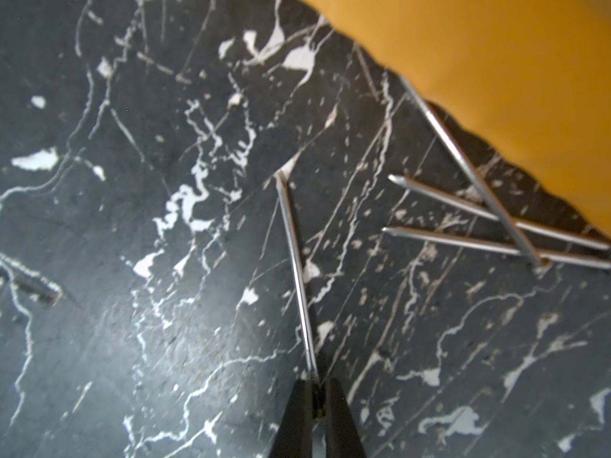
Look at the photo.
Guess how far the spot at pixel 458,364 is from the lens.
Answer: 9.6 centimetres
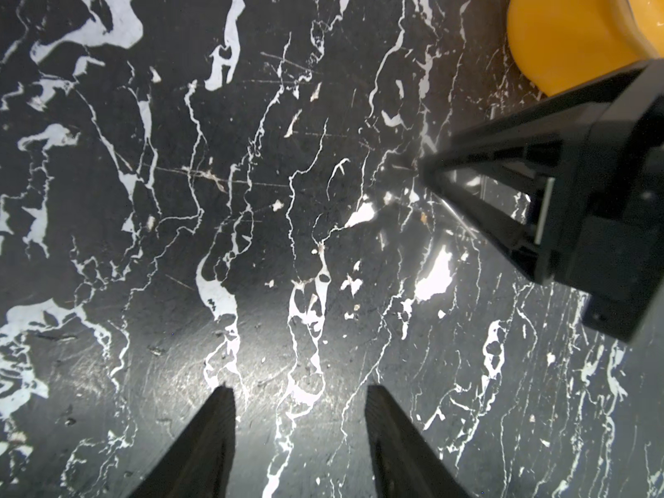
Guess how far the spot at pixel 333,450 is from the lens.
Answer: 18.0 centimetres
